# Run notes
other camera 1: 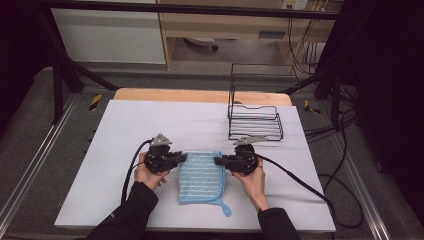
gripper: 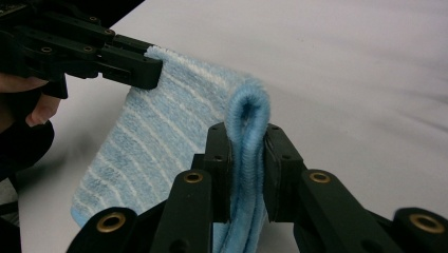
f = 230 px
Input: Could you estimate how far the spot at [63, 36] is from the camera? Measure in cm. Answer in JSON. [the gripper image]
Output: {"estimate_cm": 17.2}
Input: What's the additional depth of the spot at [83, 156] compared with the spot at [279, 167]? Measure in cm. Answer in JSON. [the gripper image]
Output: {"estimate_cm": 18.1}
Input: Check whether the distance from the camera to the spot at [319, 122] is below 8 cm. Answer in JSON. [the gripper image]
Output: {"estimate": false}
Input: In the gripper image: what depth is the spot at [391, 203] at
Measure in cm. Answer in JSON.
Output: {"estimate_cm": 13.0}
